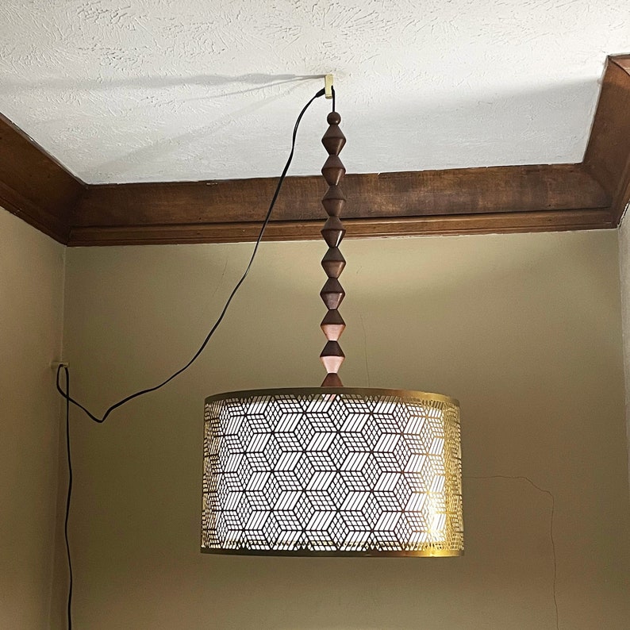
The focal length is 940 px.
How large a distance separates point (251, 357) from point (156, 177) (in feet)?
1.68

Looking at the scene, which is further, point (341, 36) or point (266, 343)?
point (266, 343)

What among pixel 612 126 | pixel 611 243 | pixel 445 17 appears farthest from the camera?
pixel 611 243

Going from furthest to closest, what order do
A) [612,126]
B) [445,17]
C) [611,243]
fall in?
[611,243], [612,126], [445,17]

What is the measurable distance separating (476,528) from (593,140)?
36.6 inches

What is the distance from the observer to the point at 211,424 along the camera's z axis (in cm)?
159

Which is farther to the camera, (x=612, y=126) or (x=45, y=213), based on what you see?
(x=45, y=213)

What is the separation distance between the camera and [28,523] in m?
2.26

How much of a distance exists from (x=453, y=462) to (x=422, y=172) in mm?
920

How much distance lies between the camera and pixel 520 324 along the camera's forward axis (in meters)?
2.29

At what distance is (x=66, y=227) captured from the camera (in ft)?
8.13

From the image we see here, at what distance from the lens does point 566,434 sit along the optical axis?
2.22 m

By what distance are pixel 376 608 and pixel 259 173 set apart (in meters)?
1.08

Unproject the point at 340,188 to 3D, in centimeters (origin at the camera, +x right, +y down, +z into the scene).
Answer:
(6, -32, 235)

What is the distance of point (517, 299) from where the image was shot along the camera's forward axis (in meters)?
2.31

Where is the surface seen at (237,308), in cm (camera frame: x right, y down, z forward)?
(-20, -2, 242)

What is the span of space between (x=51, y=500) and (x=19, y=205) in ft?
2.45

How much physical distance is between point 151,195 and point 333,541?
125 centimetres

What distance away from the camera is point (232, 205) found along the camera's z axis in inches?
94.3

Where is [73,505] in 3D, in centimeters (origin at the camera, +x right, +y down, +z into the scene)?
(-62, 49, 238)

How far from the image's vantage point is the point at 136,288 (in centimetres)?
247

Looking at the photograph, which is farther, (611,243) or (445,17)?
(611,243)

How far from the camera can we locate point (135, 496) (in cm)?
236
